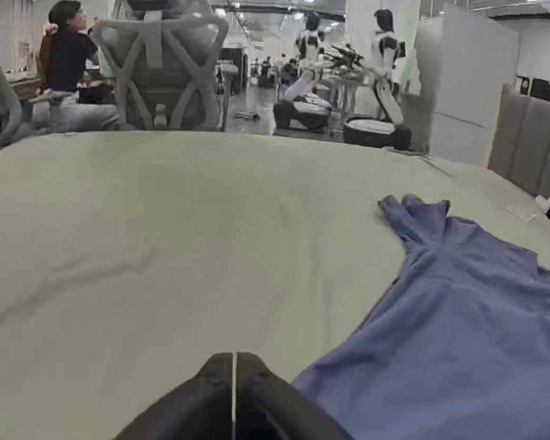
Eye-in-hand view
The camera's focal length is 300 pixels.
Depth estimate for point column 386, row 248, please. Point column 386, row 248 sits about 42.6 centimeters away.
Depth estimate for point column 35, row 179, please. Point column 35, row 179 sits about 52.9 centimeters away.
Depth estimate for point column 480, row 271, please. Point column 480, row 271 sits about 37.5 centimeters away.
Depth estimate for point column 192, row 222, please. Point column 192, row 222 sits about 42.7 centimeters away.
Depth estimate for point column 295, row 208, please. Point column 295, row 208 sits about 50.6 centimeters away.
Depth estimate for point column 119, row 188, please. Point column 119, row 188 sits about 51.5 centimeters away.
